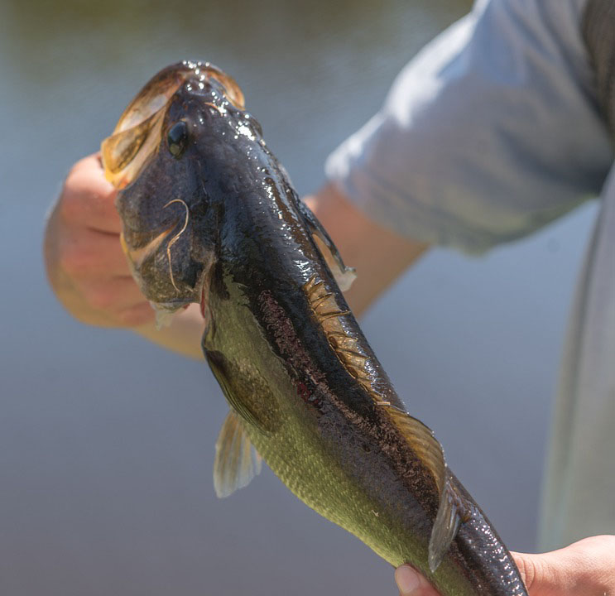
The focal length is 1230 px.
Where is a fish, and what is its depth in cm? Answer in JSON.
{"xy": [283, 334], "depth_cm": 56.9}
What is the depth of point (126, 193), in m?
0.66
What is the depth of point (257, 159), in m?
0.62
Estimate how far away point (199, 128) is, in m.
0.63
